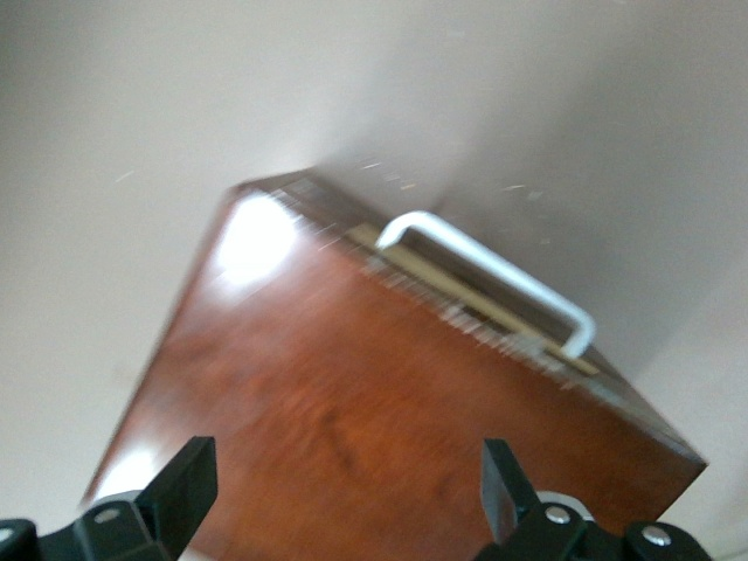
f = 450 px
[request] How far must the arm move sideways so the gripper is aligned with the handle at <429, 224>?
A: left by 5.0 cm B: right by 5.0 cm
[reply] B: right by 5.0 cm
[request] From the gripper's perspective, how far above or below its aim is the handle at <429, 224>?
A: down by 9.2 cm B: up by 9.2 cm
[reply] B: up by 9.2 cm
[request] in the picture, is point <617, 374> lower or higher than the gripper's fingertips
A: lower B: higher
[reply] B: higher
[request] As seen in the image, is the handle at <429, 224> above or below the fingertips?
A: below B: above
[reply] B: above
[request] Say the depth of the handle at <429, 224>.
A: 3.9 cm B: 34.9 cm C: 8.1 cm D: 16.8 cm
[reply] B: 34.9 cm
